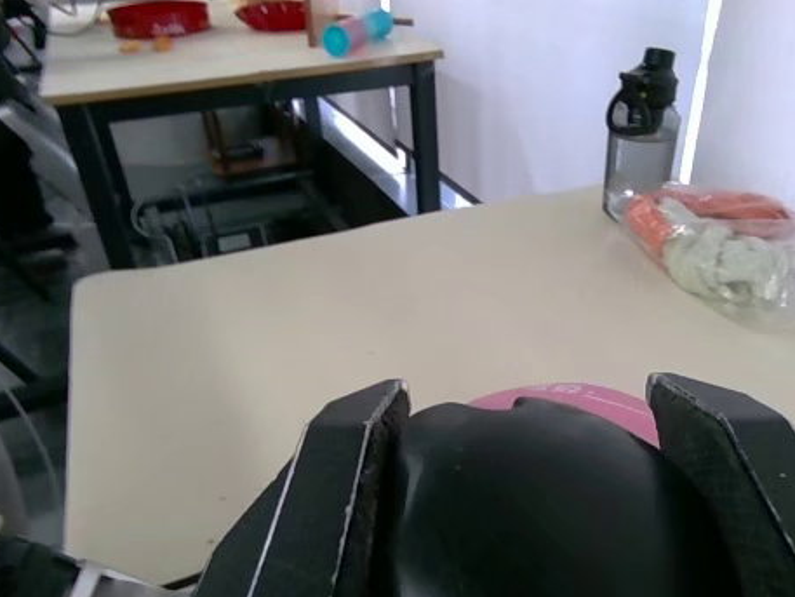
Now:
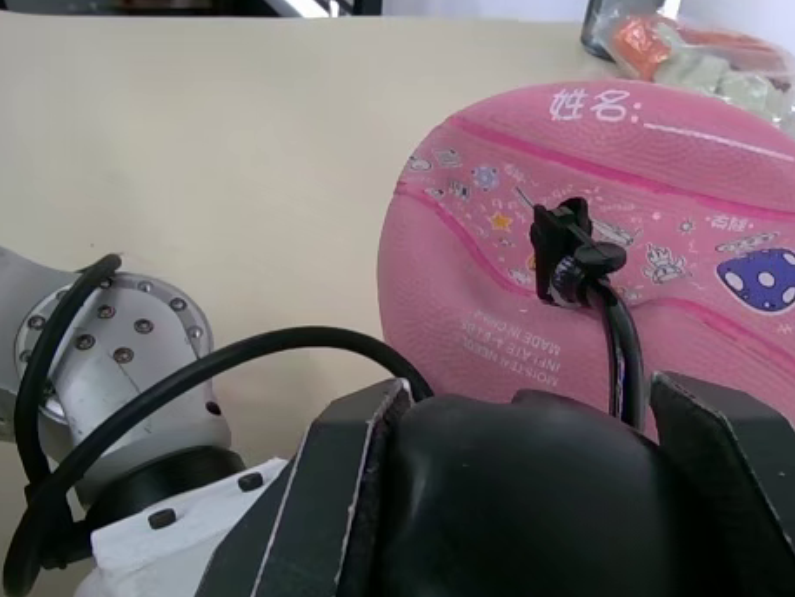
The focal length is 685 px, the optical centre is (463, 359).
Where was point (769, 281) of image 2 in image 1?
hidden
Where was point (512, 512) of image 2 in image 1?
on the gripper
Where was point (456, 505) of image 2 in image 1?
on the gripper
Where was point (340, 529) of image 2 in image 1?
on the gripper
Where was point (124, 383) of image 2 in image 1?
out of view
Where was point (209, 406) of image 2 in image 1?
out of view
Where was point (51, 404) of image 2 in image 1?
out of view
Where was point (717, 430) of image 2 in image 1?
on the gripper
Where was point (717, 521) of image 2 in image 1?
on the gripper
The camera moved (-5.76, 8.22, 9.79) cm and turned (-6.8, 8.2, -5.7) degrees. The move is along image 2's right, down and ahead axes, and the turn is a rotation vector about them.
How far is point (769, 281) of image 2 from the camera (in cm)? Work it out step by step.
Same point in image 1: hidden, so can't triangulate
Depth by eye ≈ 22.6 cm
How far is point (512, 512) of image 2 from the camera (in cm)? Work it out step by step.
Same point in image 1: it moves with the camera, so can't triangulate
Depth by eye ≈ 6.8 cm
